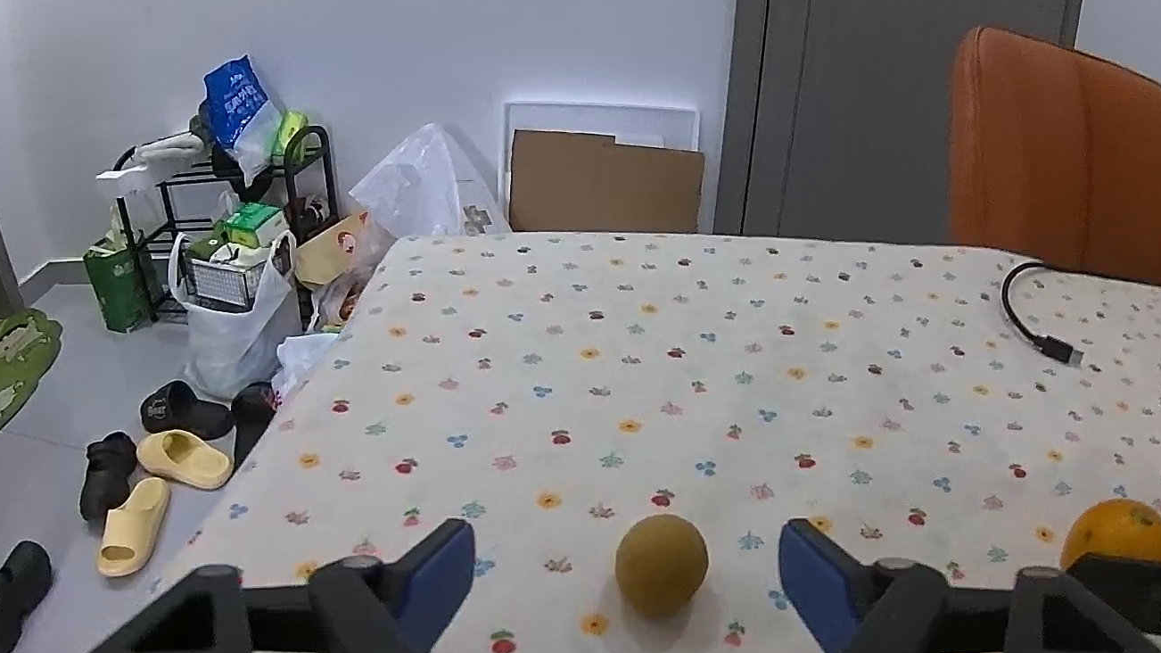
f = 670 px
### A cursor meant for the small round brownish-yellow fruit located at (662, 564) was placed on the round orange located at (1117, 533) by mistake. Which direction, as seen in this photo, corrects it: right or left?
left

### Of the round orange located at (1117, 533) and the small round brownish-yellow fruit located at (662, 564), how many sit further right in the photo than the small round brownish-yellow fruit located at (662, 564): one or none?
one

